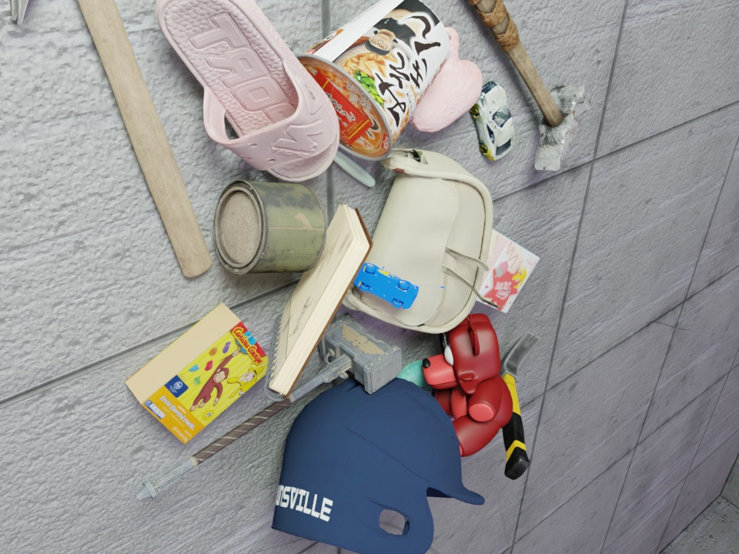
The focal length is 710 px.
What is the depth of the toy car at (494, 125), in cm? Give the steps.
Edges: (483, 84), (502, 157)
True span ≈ 9.4 cm
Apparent span = √((502 - 483)² + (157 - 84)²) = 75 px
Depth = focal length · true span / apparent span = 710 · 9.4 / 75 = 89.0 cm
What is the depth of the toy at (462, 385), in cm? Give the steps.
Edges: (447, 332), (495, 436)
True span ≈ 16.0 cm
Apparent span = √((495 - 447)² + (436 - 332)²) = 115 px
Depth = focal length · true span / apparent span = 710 · 16.0 / 115 = 98.8 cm
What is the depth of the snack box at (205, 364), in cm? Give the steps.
Edges: (149, 413), (249, 331)
True span ≈ 13.8 cm
Apparent span = √((249 - 149)² + (413 - 331)²) = 129 px
Depth = focal length · true span / apparent span = 710 · 13.8 / 129 = 76.0 cm
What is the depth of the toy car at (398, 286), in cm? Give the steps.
Edges: (362, 264), (441, 288)
True span ≈ 9.5 cm
Apparent span = √((441 - 362)² + (288 - 264)²) = 83 px
Depth = focal length · true span / apparent span = 710 · 9.5 / 83 = 81.3 cm
